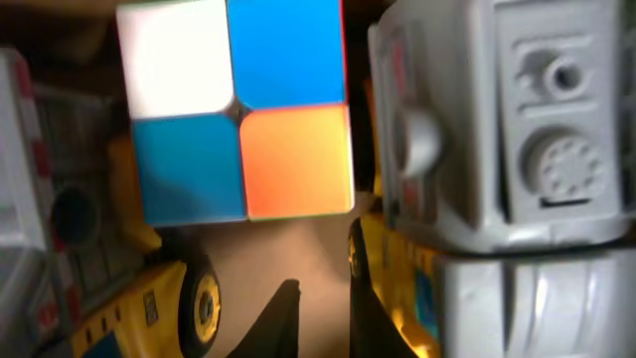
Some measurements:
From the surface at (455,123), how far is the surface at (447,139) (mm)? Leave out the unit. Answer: 3
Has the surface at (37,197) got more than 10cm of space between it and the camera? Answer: nope
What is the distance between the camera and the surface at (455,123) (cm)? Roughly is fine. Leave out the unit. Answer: 6
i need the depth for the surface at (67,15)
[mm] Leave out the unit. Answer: 78
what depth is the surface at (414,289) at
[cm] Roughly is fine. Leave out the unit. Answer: 7
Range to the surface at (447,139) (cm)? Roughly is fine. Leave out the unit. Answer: 6
